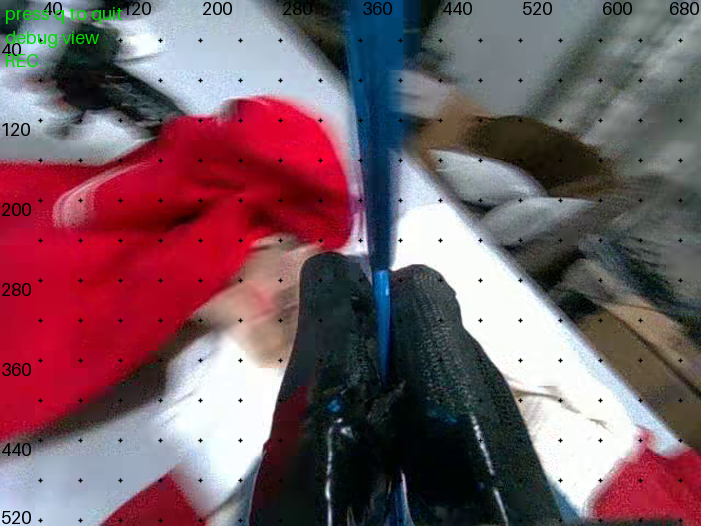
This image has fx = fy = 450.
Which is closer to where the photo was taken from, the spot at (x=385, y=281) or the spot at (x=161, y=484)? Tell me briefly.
The spot at (x=385, y=281), I think.
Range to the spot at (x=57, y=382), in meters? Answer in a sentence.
That's 0.220 m.
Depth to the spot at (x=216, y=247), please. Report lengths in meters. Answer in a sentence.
It's roughly 0.246 m from the lens.
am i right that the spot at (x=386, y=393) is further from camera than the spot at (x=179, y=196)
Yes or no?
no
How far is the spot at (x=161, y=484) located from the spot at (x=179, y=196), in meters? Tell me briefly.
Around 0.155 m.
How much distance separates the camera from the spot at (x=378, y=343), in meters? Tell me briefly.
Approximately 0.071 m.
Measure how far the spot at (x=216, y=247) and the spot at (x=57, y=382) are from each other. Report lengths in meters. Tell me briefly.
roughly 0.102 m
